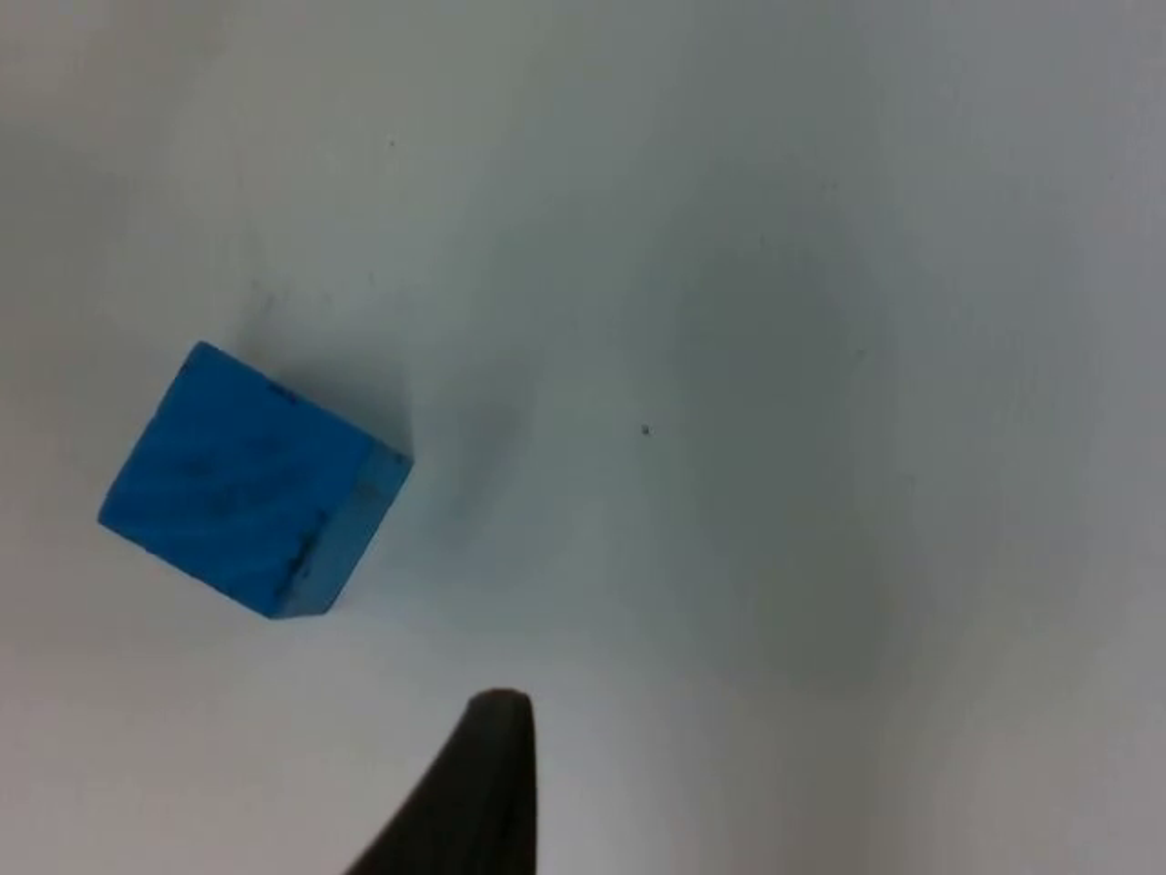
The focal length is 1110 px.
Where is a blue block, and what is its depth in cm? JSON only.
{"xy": [248, 487], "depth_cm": 26.1}
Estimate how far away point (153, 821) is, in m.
0.302
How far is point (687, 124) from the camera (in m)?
0.319
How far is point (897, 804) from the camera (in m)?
0.296
